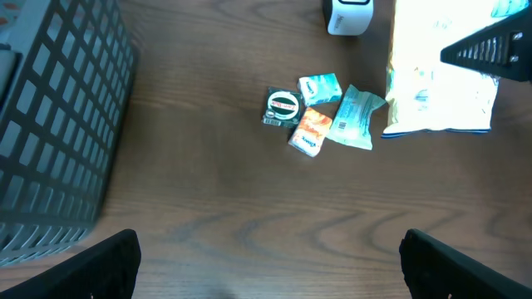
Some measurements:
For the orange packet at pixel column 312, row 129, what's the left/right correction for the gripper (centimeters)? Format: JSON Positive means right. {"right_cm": 7.6}
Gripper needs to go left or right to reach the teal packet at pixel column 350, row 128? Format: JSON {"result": "right"}
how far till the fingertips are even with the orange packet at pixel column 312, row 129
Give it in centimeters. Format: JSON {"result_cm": 36.3}
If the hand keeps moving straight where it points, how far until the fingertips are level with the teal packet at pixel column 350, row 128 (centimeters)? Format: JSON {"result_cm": 37.2}
